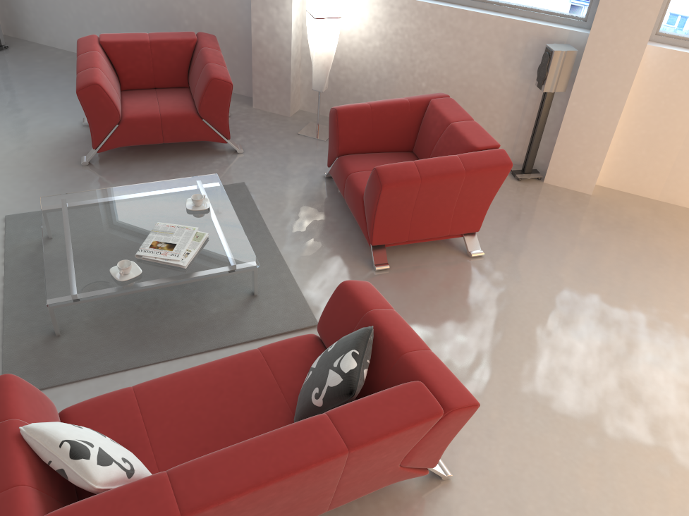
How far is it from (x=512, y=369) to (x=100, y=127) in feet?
11.5

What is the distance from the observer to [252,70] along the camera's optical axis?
582cm

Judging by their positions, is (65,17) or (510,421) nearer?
(510,421)

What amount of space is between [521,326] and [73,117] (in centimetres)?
428

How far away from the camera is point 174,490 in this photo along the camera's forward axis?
2035mm

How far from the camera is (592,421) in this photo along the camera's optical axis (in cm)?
331

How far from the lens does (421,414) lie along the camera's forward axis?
7.68ft

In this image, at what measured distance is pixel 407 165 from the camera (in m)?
3.95

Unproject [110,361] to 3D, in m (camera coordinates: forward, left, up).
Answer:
(3.38, 1.26, -0.56)

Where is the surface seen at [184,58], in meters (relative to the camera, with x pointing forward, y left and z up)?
(5.33, 1.36, 1.70)

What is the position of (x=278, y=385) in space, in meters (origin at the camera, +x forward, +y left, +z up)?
(2.85, 0.30, -0.58)

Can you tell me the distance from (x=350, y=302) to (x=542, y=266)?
6.51 ft

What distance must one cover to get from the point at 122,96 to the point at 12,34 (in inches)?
113

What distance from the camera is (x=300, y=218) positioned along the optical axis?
4.62 meters

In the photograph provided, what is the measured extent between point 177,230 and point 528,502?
248 cm

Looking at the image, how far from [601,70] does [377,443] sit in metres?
3.63

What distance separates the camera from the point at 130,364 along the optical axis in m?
3.38

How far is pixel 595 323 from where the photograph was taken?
3.93 m

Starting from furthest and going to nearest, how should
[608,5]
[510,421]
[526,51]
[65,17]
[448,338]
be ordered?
[65,17], [526,51], [608,5], [448,338], [510,421]

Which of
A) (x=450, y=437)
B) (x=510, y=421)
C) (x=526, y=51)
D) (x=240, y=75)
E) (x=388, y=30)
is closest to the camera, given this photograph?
(x=450, y=437)

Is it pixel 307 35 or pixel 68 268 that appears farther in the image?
pixel 307 35

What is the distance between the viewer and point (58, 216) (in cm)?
392

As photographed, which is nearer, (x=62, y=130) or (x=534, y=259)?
(x=534, y=259)
